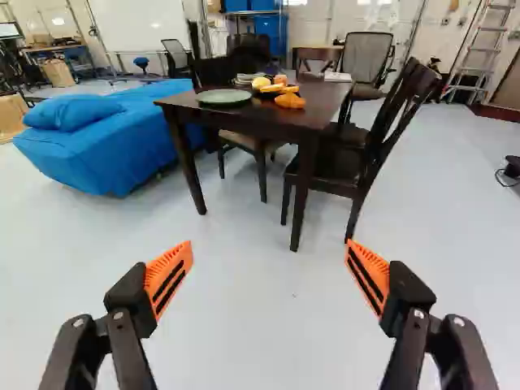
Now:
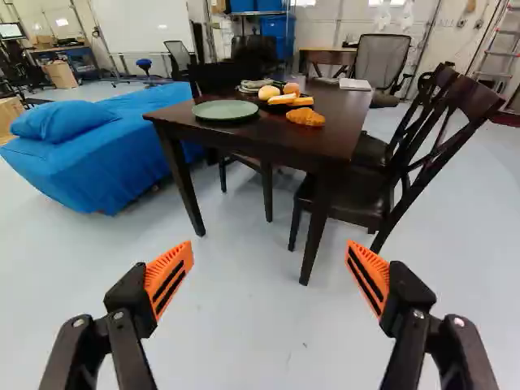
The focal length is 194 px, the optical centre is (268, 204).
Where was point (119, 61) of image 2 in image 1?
[115, 59]
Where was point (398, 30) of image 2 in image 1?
[385, 28]
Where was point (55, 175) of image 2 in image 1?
[72, 158]
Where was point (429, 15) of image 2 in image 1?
[415, 14]
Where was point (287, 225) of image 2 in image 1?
[280, 204]
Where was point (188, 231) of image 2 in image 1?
[191, 214]
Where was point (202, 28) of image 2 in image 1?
[198, 27]
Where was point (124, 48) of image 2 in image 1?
[121, 46]
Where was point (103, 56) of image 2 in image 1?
[100, 55]
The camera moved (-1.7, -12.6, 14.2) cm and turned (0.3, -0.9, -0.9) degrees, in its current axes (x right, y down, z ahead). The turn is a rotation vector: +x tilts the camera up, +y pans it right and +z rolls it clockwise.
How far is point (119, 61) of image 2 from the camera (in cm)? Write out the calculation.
Same point in image 1: (115, 59)
Lens distortion: too large to triangulate
Depth ≈ 478.3 cm
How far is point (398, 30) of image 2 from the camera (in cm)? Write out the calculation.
Same point in image 1: (385, 28)
Lens distortion: too large to triangulate
Depth ≈ 309.2 cm
